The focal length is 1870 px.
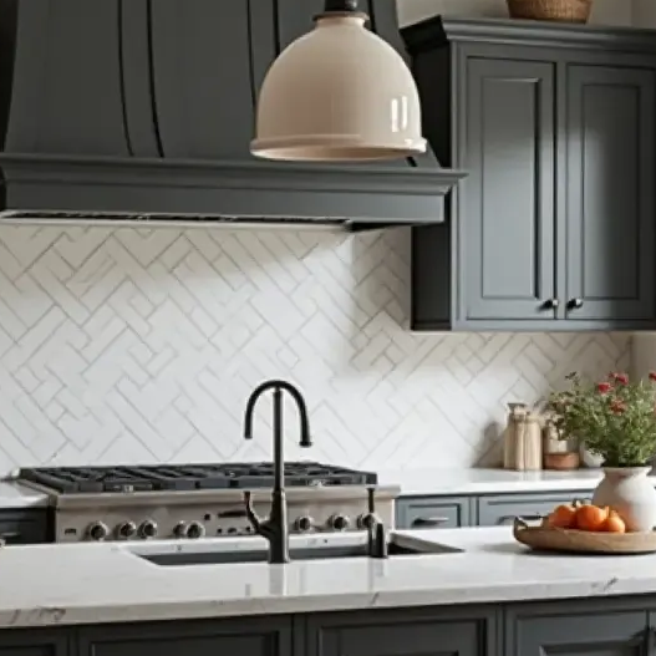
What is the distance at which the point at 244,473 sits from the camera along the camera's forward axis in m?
6.02

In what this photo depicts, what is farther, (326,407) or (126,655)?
(326,407)

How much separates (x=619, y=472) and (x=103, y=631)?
1.35 m

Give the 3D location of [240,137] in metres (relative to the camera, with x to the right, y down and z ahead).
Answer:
(-0.28, -0.60, 5.99)

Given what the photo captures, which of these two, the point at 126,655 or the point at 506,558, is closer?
the point at 126,655

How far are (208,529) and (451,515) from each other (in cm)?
85

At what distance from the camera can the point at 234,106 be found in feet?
19.7

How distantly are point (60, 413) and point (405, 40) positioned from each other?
1.76 m

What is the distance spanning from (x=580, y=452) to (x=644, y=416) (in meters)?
2.55

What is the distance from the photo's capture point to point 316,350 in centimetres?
663

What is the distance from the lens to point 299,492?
230 inches

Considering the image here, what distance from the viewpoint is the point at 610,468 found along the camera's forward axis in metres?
4.28

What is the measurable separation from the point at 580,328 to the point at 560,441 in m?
0.44

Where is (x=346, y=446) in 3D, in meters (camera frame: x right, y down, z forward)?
(0.07, 0.42, 6.67)

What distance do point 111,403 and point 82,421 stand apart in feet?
0.38

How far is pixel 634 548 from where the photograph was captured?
13.8ft

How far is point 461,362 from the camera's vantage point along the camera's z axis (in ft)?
22.5

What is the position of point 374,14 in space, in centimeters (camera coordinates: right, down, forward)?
(15, -103, 621)

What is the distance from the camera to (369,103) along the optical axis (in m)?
3.57

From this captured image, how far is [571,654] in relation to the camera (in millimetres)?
3864

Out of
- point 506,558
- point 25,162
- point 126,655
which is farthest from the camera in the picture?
point 25,162

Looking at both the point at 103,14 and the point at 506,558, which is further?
the point at 103,14

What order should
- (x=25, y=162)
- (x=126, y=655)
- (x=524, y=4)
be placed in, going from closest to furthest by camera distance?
(x=126, y=655) < (x=25, y=162) < (x=524, y=4)
